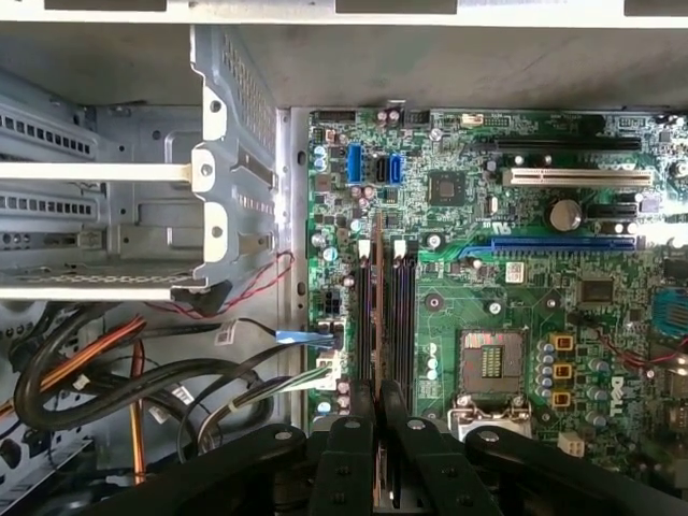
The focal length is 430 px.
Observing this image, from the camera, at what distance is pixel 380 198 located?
0.869 feet

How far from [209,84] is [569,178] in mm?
214

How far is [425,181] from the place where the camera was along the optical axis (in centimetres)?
26.4

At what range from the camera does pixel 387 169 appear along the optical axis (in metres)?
0.262

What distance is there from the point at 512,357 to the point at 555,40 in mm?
182

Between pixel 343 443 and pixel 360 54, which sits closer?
pixel 343 443

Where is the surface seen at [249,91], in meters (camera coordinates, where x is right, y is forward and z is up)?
(-0.042, 0.187, 0.076)

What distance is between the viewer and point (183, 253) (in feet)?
0.920

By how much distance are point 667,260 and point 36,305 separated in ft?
1.255

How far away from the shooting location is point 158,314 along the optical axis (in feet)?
0.915

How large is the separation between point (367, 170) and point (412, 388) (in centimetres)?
13.9

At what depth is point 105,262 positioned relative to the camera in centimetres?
27.1

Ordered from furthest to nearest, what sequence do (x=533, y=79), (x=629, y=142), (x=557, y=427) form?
1. (x=557, y=427)
2. (x=629, y=142)
3. (x=533, y=79)

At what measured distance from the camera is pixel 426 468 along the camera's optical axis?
8.9 centimetres

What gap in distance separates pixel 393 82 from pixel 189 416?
0.223 meters

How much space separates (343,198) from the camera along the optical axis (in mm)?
265

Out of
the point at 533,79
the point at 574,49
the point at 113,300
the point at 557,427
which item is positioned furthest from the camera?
the point at 557,427

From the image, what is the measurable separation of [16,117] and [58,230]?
60mm

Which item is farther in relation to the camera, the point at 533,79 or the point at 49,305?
the point at 533,79

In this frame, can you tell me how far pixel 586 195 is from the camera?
10.45 inches

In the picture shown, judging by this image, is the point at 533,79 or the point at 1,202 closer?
the point at 1,202

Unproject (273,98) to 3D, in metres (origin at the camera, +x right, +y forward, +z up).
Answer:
(-0.042, 0.249, 0.096)

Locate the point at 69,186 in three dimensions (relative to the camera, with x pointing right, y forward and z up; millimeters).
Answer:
(-155, 237, 43)
